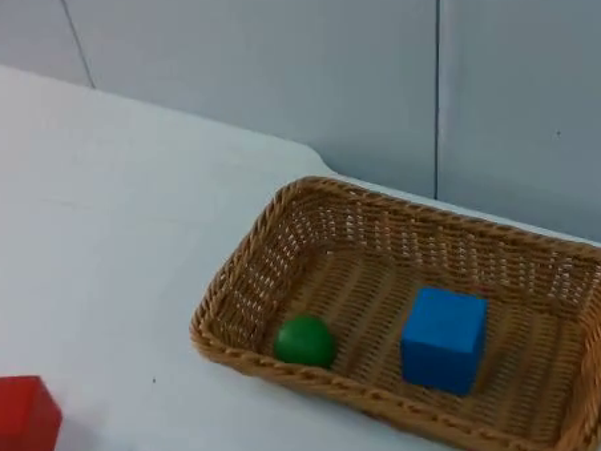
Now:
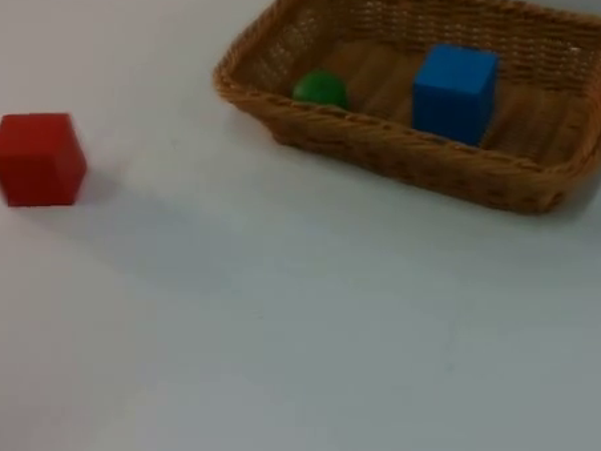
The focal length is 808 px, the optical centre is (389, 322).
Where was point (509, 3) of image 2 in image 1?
[495, 228]
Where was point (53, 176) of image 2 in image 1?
[24, 447]
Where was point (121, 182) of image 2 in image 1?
[96, 437]
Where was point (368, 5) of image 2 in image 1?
[351, 220]
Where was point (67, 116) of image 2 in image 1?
[36, 378]
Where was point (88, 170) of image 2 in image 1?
[62, 421]
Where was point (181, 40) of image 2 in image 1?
[157, 245]
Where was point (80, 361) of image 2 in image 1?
out of view
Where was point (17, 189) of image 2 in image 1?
out of view
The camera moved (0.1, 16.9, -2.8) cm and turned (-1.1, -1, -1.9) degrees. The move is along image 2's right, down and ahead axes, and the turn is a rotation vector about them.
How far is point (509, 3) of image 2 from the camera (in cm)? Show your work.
In image 1: (495, 228)
Lens distortion: small
Without the rotation = (495, 228) rotated by (1.1, 1, 1.9) degrees = (513, 216)
Parallax in y = 216 - 3 = 213 px
Pixels from centre = 216 - 322 = -106 px
Depth = (focal length * move down - pixels from centre * move ahead) / parallax = (808 * 16.9 - (-106) * (-2.8)) / 213 = (13655.2 - 296.8) / 213 = 13358.4 / 213 = 62.7 cm
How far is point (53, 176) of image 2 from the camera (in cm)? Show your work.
In image 1: (24, 447)
Lens distortion: small
Without the rotation = (24, 447) rotated by (1.1, 1, 1.9) degrees = (38, 418)
Parallax in y = 418 - 176 = 242 px
Pixels from centre = 418 - 322 = 96 px
Depth = (focal length * move down - pixels from centre * move ahead) / parallax = (808 * 16.9 - 96 * (-2.8)) / 242 = (13655.2 - (-268.8)) / 242 = 13924 / 242 = 57.5 cm
